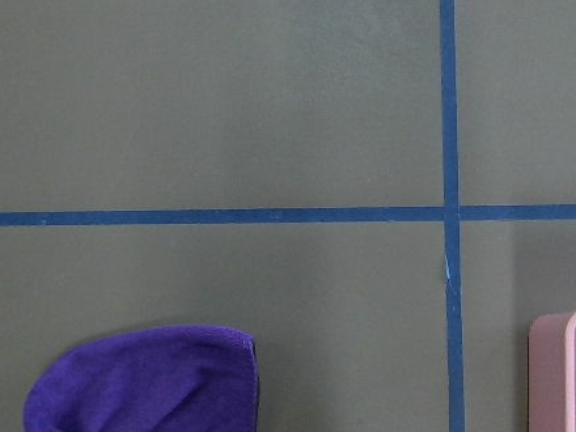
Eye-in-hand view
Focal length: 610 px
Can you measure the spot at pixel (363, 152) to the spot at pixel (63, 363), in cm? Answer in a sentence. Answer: The distance from the spot at pixel (363, 152) to the spot at pixel (63, 363) is 25.4 centimetres.
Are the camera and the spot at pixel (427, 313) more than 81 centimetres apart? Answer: no
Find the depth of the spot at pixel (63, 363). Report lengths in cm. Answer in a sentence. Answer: In this image, the depth of the spot at pixel (63, 363) is roughly 42.1 centimetres.
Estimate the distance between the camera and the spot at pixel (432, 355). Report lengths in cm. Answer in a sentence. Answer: The depth of the spot at pixel (432, 355) is 40.2 centimetres.
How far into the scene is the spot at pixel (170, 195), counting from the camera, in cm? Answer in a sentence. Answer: Relative to the camera, the spot at pixel (170, 195) sits at a depth of 43.6 centimetres.
